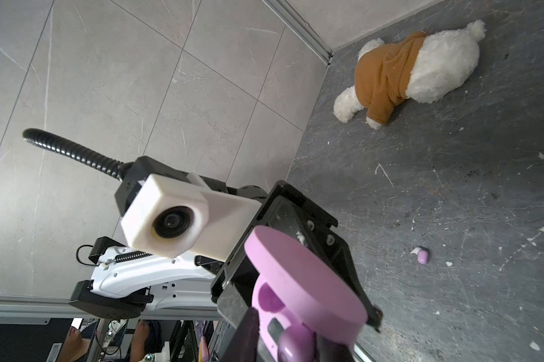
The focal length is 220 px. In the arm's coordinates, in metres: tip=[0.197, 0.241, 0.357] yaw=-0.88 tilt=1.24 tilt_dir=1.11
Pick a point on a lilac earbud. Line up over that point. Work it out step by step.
Lilac earbud: at (294, 352)
Going straight down, the gripper lands at: (487, 333)
Error right in the image ~ 0.013 m, after correcting for the viewing angle (in raw pixels, the point is left of the landing spot)
Error up in the image ~ -0.011 m
Image right, in the arm's axes = (cos(yaw), sin(yaw)) = (cos(-0.88), sin(-0.88)) = (0.637, -0.771)
Image up, in the arm's axes = (-sin(yaw), cos(yaw)) = (0.771, 0.637)
Move = error right * image right + error up * image up = 0.013 * (0.637, -0.771) + (-0.011) * (0.771, 0.637) = (0.000, -0.017) m
Target = tip + move = (0.197, 0.241) + (0.000, -0.017) = (0.197, 0.224) m
Length of the move = sqrt(0.000**2 + (-0.017)**2) = 0.017 m
Lined up before the move (within 0.02 m)? 0.017 < 0.02, so yes
